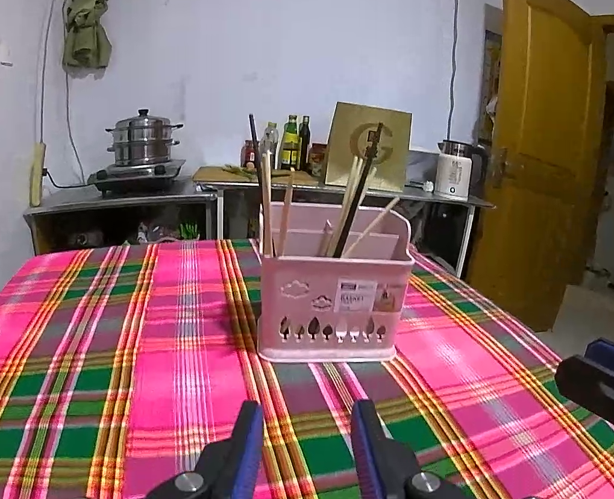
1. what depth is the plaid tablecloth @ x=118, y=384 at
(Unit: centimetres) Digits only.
30
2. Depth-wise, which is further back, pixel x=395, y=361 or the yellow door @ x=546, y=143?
yellow door @ x=546, y=143
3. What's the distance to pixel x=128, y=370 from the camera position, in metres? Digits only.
0.32
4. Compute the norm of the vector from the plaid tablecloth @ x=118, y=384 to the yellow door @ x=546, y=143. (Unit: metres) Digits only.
1.90
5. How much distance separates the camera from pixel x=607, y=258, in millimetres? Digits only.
2905
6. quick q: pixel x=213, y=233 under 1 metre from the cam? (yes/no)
No
